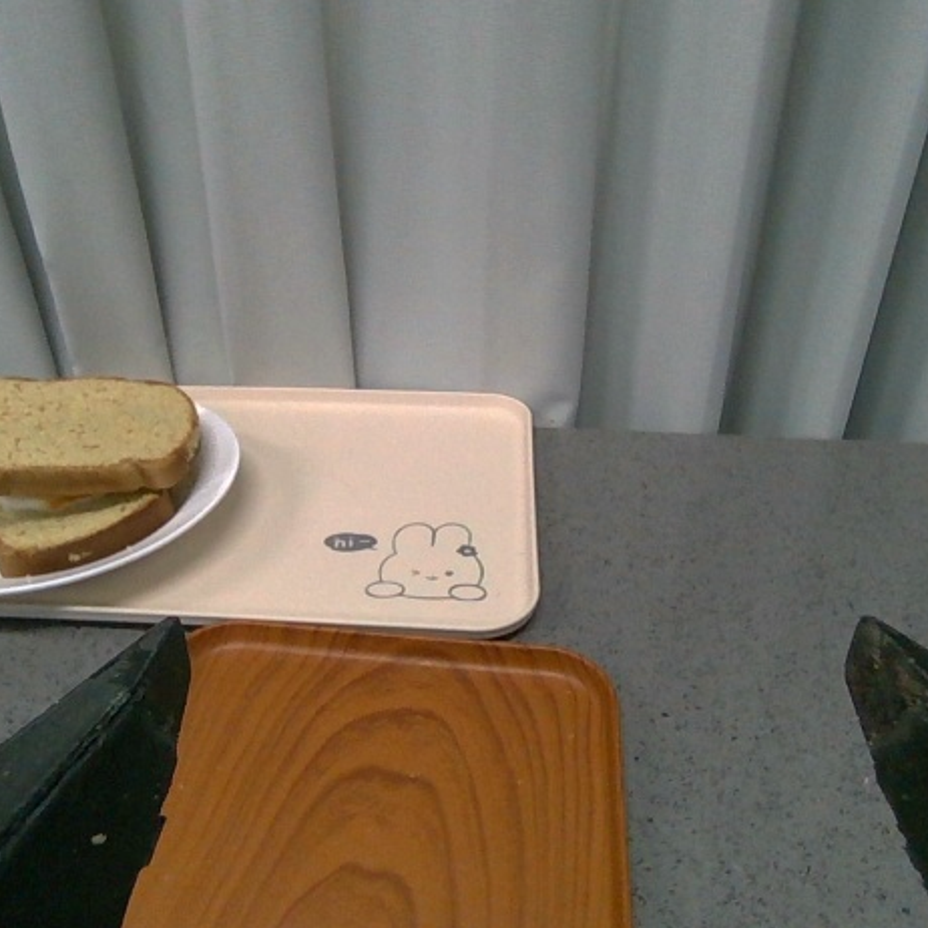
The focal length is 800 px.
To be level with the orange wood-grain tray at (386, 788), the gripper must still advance 5.9 in.
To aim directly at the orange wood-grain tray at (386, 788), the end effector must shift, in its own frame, down.
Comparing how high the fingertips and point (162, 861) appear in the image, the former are higher.
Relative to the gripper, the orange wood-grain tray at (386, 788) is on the left.
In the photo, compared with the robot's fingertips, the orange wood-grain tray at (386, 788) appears lower.
